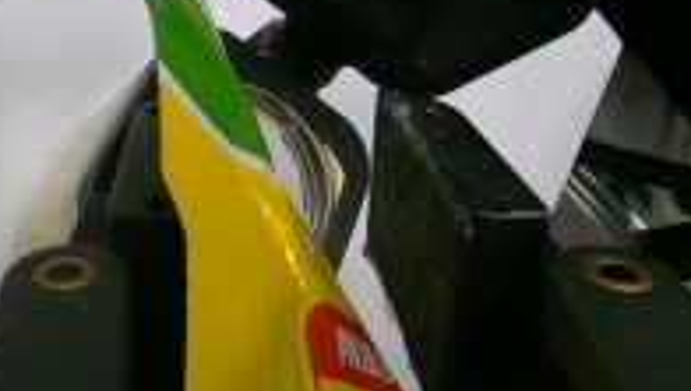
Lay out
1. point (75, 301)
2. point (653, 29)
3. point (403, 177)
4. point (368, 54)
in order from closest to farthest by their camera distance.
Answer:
point (75, 301) < point (403, 177) < point (368, 54) < point (653, 29)

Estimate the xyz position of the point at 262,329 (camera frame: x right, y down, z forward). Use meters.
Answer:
(-0.009, 0.014, 0.079)

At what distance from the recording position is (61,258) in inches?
2.96

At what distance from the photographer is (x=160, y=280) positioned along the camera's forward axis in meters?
0.09

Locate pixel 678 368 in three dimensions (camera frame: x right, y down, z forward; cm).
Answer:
(2.7, 1.4, 6.9)

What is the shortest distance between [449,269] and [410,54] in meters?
0.14

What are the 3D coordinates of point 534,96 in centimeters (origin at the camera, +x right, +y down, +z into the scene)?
(9.7, -5.3, 42.3)

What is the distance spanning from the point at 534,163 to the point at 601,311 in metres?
0.34

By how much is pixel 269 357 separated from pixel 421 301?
0.03 metres

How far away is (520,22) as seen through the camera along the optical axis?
19.8 centimetres

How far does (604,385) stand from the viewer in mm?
69

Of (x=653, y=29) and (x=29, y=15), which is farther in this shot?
(x=653, y=29)

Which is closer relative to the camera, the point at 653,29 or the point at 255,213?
the point at 255,213

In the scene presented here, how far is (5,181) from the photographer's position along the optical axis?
0.806 feet

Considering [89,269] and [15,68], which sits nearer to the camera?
[89,269]

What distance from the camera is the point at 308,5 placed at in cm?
21.1

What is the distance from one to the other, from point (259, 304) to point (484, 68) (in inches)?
5.87

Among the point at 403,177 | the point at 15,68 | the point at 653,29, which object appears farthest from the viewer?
the point at 653,29

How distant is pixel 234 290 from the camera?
0.08 m

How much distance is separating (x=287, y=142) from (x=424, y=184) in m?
0.13

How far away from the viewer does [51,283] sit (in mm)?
72

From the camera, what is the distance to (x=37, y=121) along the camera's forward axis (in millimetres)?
257

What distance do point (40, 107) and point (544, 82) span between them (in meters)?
0.28
